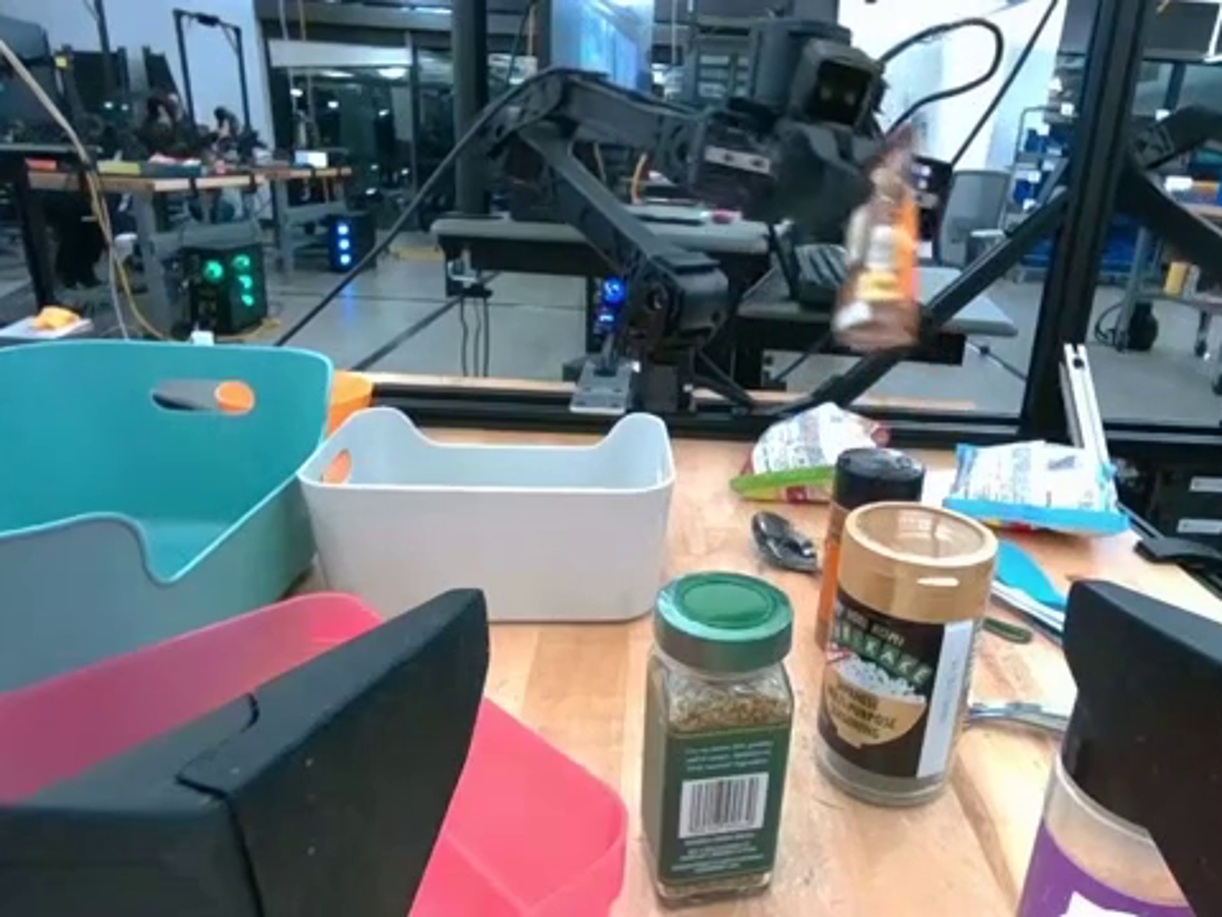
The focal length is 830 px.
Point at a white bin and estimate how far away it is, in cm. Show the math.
Location: (530, 523)
Endpoints: (308, 510), (664, 520)
Size in the image = √((664 − 308)² + (520 − 510)²) = 356 px
Real size ≈ 17.8 cm
Distance from the camera = focal length × real size ÷ size in the image = 830 × 17.8 ÷ 356 = 41.5 cm
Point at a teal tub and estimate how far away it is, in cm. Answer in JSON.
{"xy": [90, 518], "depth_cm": 26.5}
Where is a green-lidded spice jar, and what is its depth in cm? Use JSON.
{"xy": [724, 620], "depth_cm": 25.2}
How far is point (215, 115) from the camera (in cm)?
451.9
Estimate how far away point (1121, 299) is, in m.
4.999
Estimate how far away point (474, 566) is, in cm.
42.9
